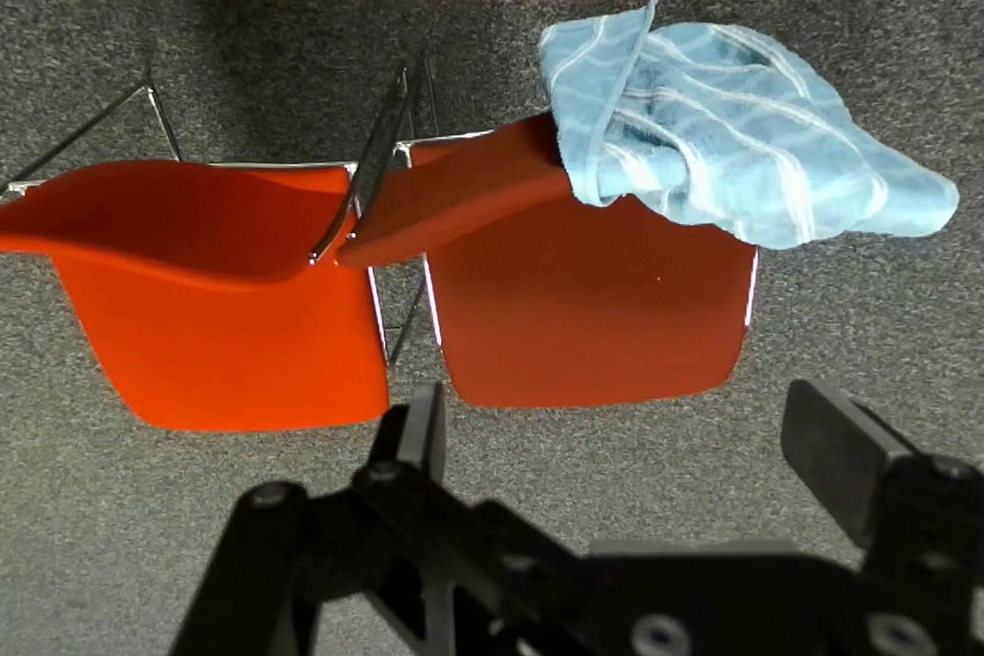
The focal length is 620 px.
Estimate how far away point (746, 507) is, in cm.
180.1
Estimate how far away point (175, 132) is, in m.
1.193
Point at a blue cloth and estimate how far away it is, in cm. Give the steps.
Position in the image: (705, 126)
Opposite edges: (546, 84), (948, 180)
Size in pixels = sqrt((948 - 546)^2 + (180 - 84)^2) = 413 px
Physical size ≈ 29.7 cm
Distance = focal length * physical size / size in pixels = 620 * 29.7 / 413 = 44.6 cm
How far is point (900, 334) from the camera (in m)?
1.426
